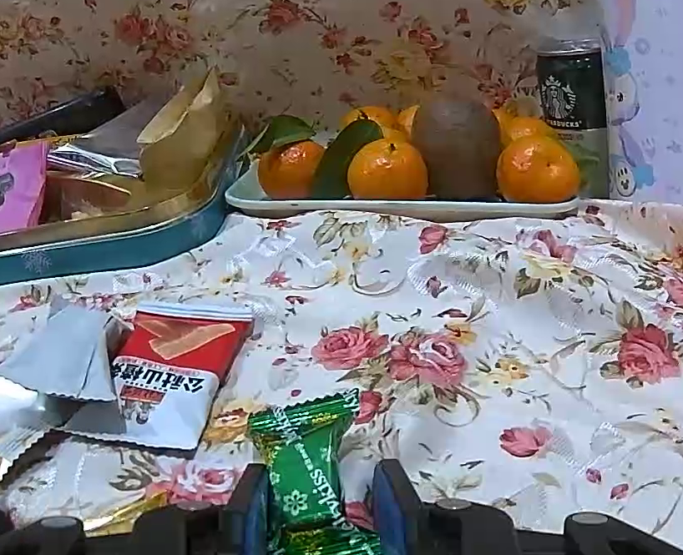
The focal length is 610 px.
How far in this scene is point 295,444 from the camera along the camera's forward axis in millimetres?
145

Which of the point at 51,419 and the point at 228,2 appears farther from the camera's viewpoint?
the point at 228,2

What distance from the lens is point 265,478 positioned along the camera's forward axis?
125 mm

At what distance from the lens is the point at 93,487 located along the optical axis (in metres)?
0.174

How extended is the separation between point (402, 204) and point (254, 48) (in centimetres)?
18.7

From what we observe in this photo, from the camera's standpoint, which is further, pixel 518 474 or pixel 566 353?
pixel 566 353

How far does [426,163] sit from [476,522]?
0.833ft

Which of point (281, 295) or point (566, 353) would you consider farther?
point (281, 295)

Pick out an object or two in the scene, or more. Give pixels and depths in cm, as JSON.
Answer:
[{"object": "lilac rabbit-print flask", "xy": [655, 50], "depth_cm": 27.1}, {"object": "kiwi", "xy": [458, 147], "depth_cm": 31.9}, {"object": "green foil-wrapped candy", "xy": [313, 492], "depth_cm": 13.2}, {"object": "dark coffee can", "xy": [568, 92], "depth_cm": 33.8}]

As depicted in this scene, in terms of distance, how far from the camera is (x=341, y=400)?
6.39 inches

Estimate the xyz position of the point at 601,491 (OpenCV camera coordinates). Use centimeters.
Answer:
(7.2, 5.7, 15.3)

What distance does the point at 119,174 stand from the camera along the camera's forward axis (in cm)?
33.3

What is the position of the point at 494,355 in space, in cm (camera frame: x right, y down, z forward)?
(5.4, 2.7, 21.5)

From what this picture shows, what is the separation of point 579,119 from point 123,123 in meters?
0.284

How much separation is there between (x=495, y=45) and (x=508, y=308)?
0.228m

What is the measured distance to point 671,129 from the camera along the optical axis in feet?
0.913

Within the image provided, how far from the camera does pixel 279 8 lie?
0.388 metres

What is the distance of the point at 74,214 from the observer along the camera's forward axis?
0.331 meters
